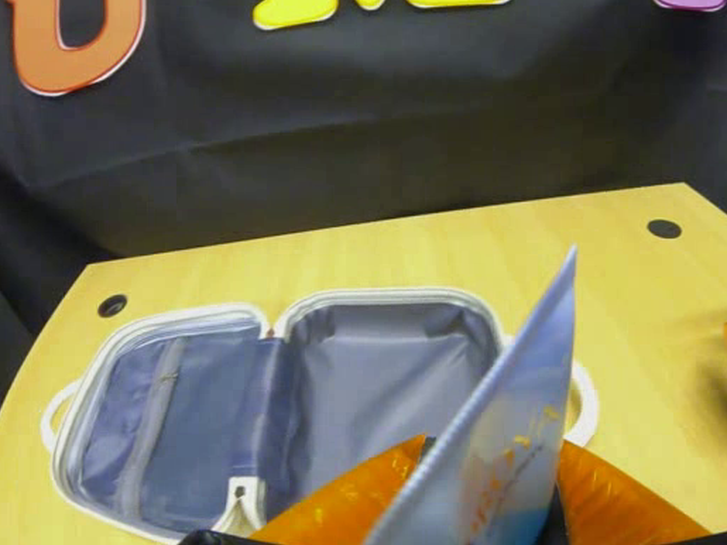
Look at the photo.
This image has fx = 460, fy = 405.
[INFO] the spot at pixel (508,184) camera depth: 25.3 in
[INFO] the spot at pixel (331,57) camera depth: 20.8 in
[INFO] the spot at pixel (319,202) camera depth: 26.4 in
